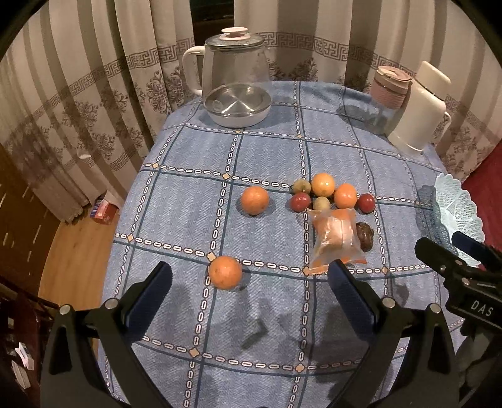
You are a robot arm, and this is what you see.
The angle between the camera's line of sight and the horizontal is 59°.
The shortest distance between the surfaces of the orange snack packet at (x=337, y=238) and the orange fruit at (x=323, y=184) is 0.034 metres.
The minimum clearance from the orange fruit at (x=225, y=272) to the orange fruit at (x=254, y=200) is 0.069 metres.
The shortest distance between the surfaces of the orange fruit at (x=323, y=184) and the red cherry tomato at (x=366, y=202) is 0.047 metres.
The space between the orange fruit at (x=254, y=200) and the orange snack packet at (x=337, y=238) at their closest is 0.055 metres.
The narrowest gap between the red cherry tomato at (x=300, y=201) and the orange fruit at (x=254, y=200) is 0.035 metres.
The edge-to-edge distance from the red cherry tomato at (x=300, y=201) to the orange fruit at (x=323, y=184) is 0.013 metres.
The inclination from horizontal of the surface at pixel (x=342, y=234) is 19°.
